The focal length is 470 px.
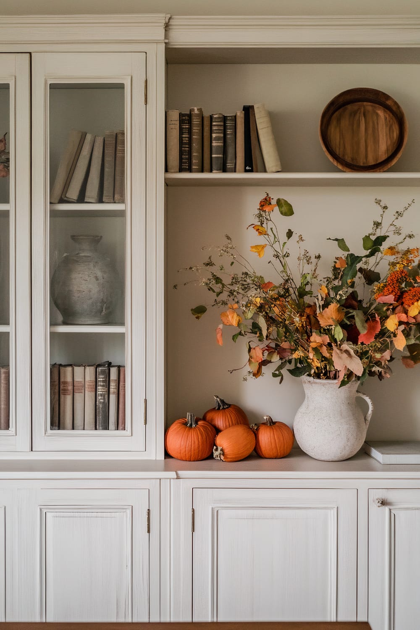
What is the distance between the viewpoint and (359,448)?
1.60m

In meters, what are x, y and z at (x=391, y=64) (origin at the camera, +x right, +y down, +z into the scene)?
(0.72, -0.99, 1.86)

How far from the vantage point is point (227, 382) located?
6.17 ft

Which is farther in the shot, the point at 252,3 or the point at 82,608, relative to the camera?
the point at 252,3

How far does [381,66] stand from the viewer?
1.86 m

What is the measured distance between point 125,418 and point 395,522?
93 cm

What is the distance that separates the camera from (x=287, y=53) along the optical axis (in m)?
1.74

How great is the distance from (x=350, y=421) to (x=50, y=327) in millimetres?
1057

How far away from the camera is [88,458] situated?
1597 mm

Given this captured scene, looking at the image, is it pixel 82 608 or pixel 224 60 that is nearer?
pixel 82 608

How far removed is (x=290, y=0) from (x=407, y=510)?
189 centimetres

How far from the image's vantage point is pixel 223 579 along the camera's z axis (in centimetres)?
146

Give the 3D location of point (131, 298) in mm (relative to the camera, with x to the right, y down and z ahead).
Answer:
(-267, -57, 1604)

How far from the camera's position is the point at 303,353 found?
59.9 inches

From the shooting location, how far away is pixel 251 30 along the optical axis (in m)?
1.63

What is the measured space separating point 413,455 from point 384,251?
69 centimetres

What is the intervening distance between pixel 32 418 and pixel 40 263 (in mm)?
527

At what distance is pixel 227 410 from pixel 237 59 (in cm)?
133

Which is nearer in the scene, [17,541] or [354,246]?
[17,541]

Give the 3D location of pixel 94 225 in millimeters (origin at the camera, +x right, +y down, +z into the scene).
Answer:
(-395, -306, 1611)

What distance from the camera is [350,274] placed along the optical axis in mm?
1484
